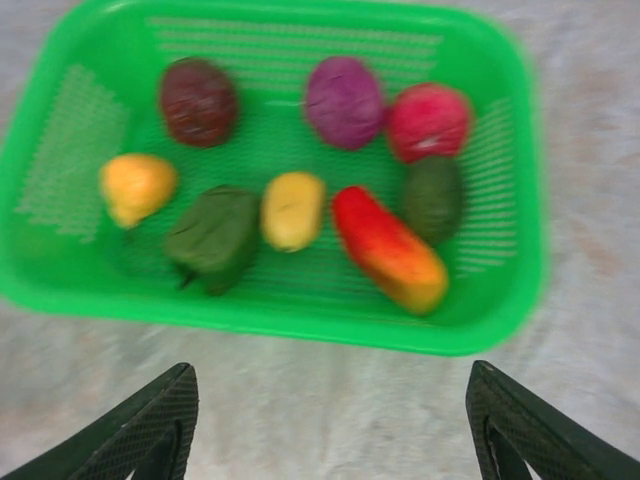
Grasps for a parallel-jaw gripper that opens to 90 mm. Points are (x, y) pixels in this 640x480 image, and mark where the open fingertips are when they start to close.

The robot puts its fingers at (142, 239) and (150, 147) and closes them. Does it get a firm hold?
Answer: Yes

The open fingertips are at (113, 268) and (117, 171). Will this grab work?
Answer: No

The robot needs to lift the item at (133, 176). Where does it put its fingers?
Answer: [[143, 240], [146, 146]]

